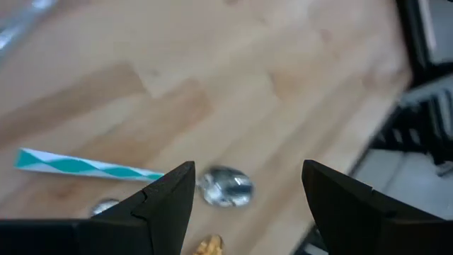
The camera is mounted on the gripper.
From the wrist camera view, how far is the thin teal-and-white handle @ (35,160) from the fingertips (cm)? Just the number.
14.9
